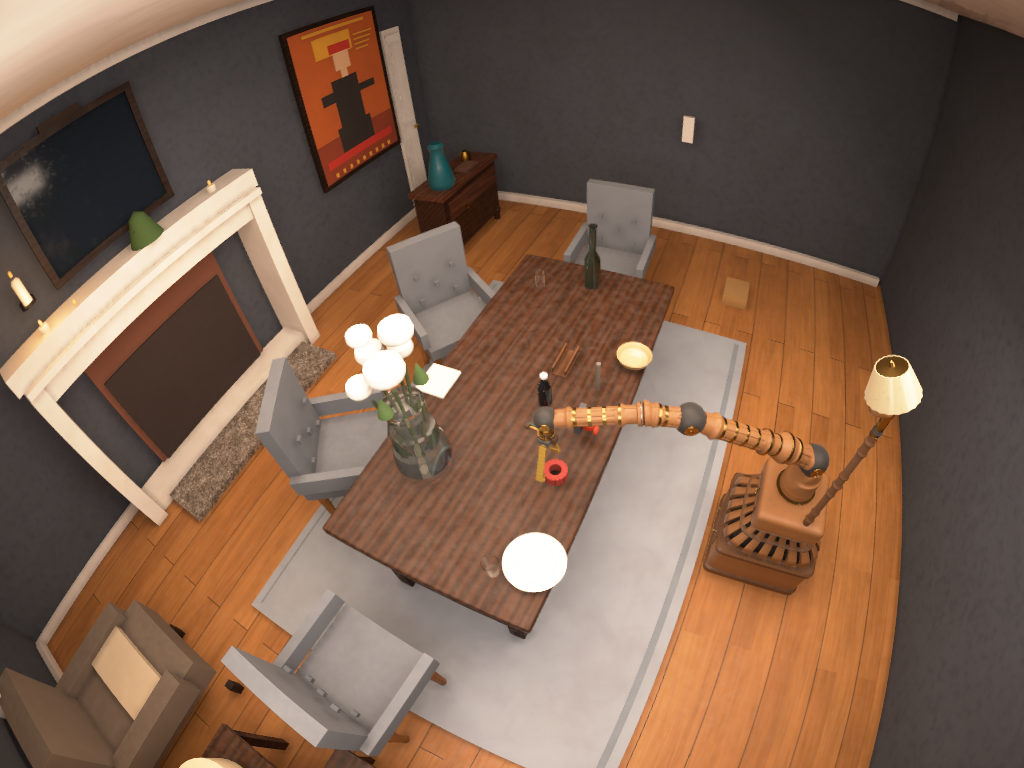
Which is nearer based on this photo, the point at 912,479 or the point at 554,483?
the point at 554,483

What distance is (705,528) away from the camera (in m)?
2.727

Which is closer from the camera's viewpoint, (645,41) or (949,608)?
(949,608)

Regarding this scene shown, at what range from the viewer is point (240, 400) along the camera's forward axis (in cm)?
360.1

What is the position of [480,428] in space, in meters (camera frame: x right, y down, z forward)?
(-0.152, 0.215, 2.401)

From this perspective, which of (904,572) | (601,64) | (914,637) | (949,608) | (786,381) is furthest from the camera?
(601,64)

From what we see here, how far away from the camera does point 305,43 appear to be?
323.3 cm

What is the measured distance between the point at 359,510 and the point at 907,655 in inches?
117.73

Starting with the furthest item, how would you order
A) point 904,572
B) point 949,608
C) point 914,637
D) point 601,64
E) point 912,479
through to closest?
point 601,64 > point 912,479 > point 904,572 > point 914,637 > point 949,608

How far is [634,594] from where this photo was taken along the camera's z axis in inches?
98.29

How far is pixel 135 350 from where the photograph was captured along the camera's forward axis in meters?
2.791

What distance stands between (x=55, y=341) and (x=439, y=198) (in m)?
3.219

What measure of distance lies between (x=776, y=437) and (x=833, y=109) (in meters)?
3.388

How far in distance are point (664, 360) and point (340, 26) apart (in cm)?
400.4

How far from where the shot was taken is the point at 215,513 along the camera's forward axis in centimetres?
304.5

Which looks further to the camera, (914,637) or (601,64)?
(601,64)

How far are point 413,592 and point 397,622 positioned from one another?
199 mm

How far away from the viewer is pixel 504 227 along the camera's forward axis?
16.785 feet

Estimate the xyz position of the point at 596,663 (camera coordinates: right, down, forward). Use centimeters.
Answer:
(43.4, 143.4, 226.4)

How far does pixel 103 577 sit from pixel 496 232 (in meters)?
4.842

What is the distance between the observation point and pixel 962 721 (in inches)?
44.23

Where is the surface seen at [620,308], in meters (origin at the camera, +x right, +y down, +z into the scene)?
(0.646, -0.449, 2.903)

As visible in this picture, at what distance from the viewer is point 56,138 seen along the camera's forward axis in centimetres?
179.2
